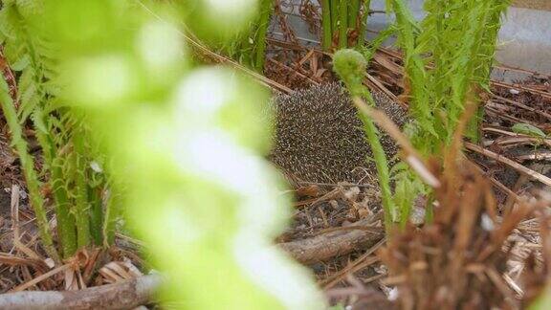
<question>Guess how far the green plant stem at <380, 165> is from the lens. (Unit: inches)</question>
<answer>62.6 in.</answer>
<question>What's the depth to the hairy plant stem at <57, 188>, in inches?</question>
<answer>63.3 in.</answer>
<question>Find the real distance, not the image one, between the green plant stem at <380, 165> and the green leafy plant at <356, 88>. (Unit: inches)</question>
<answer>4.9 in.</answer>
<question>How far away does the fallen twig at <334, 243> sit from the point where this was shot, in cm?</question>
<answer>176.1 cm.</answer>
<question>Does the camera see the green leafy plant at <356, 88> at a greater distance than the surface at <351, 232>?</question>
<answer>Nope.</answer>
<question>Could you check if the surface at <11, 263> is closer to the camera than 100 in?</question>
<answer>Yep.</answer>
